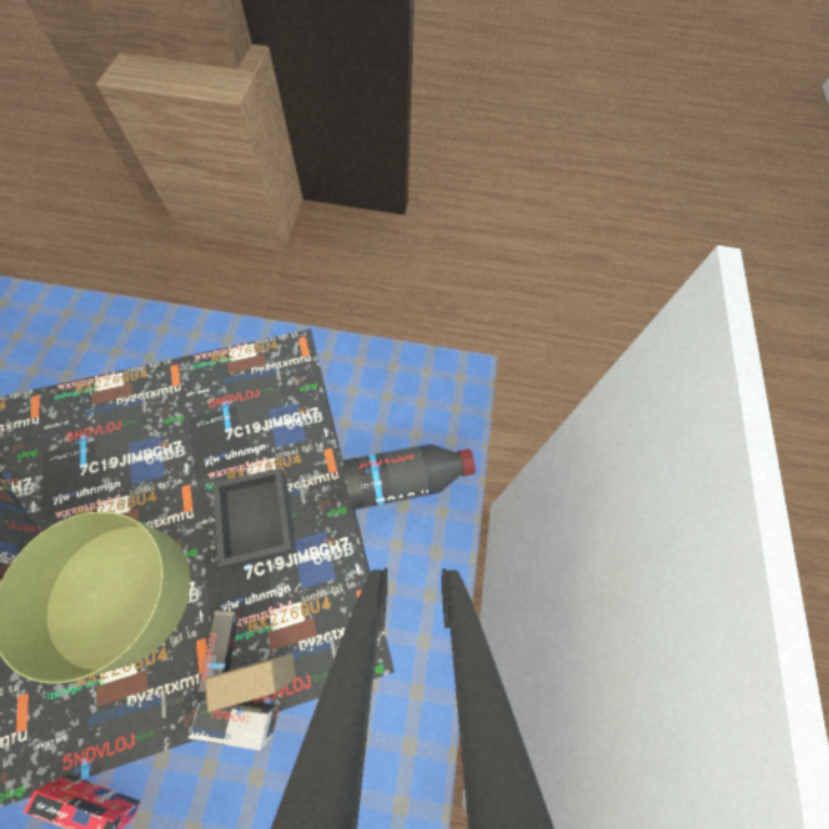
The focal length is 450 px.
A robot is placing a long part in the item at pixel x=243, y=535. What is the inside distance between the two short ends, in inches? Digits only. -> 3.0
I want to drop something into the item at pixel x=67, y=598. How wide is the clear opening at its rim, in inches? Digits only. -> 5.5
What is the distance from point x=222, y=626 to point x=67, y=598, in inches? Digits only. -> 6.5
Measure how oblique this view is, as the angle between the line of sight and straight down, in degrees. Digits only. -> 24
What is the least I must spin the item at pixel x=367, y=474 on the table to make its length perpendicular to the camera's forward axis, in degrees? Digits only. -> 12
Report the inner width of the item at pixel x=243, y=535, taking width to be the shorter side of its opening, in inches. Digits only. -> 2.3
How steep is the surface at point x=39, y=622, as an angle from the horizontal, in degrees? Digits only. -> 87
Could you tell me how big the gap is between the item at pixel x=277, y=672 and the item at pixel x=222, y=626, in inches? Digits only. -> 0.3
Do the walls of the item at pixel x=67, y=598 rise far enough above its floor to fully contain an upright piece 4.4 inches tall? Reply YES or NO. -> NO
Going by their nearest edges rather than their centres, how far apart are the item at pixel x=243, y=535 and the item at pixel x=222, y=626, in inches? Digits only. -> 1.6
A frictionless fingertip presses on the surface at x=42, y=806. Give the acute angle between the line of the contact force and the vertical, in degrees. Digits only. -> 0
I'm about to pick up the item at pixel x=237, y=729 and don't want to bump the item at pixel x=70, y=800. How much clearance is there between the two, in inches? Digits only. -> 2.9
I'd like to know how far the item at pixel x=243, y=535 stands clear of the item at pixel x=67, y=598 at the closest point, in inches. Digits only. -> 1.5
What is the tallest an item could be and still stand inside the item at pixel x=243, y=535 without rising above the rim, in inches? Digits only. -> 1.0
